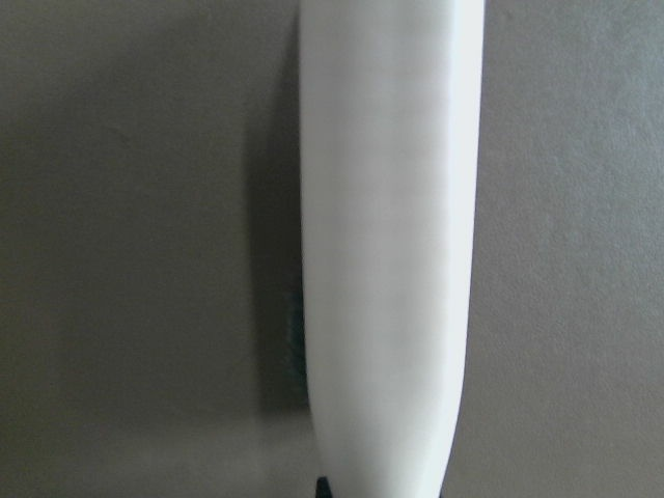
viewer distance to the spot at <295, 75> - 0.163m
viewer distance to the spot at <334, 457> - 0.125m
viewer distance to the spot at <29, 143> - 0.161m
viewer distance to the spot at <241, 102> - 0.163m
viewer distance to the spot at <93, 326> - 0.166m
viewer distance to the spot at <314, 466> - 0.172m
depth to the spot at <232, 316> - 0.167m
